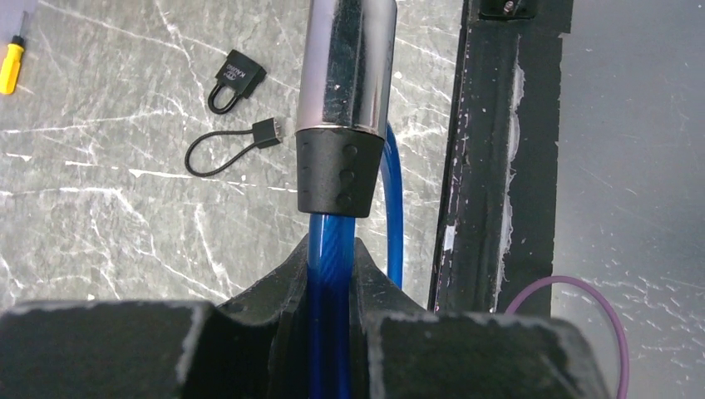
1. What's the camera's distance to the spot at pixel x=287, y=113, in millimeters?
487 mm, roughly.
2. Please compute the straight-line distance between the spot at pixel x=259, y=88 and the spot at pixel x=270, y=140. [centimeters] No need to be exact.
Close to 9 cm.
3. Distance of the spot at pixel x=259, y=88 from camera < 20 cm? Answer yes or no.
no
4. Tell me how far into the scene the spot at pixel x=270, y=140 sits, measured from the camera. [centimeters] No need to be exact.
46 cm or so.
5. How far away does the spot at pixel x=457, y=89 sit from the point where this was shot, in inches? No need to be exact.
Looks like 18 in.
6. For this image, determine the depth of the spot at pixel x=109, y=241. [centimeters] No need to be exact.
That's 49 cm.
